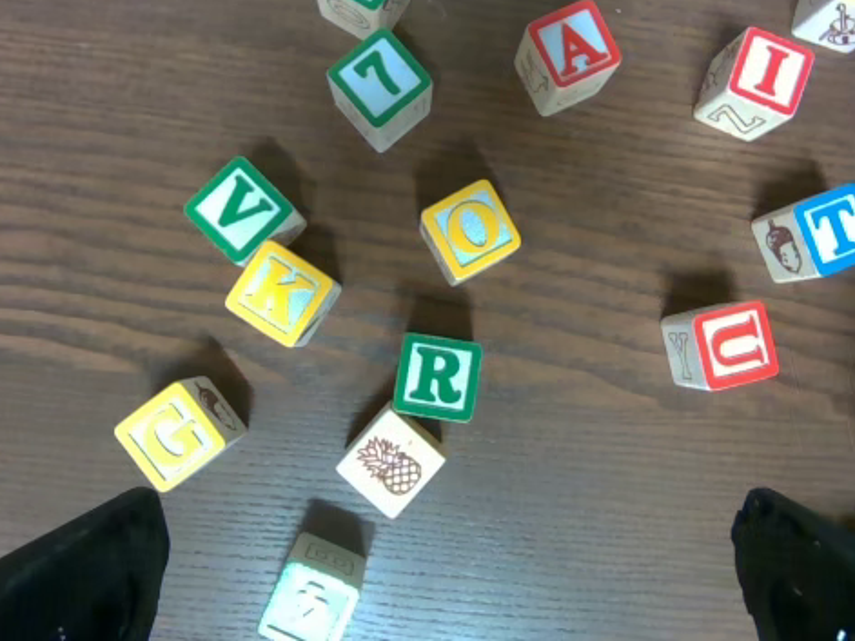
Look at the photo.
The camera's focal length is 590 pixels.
The estimated width of the yellow-edged block near <471, 235> is 3.1cm.
A grasp on the pineapple block near <391, 465> requires a jaw opening of about 3.0cm.
A string stretched from the pineapple block near <391, 465> to the yellow-edged block near <471, 235> would measure 9.1cm.
Looking through the camera, the yellow-edged block near <471, 235> is about 22.4cm away.
